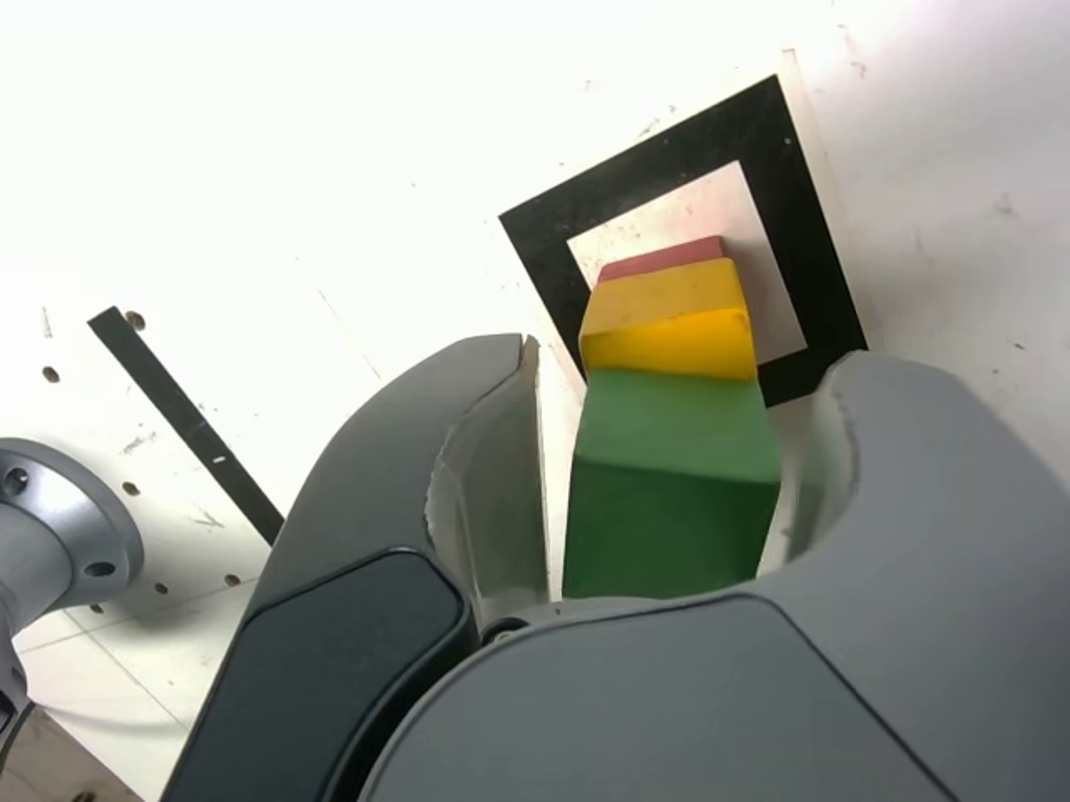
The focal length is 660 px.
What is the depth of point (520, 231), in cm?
22.9
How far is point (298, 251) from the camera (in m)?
0.25
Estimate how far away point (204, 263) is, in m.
0.26
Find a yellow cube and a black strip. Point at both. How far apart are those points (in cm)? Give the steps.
Yellow cube: at (677, 318), depth ≈ 15.2 cm
Black strip: at (109, 324), depth ≈ 28.4 cm
Gap across the image ≈ 21.9 cm
Depth gap = 28.4 − 15.2 = 13.2 cm
Total distance = √(gap across the image² + depth gap²) = √(21.9² + 13.2²) = 25.6 cm
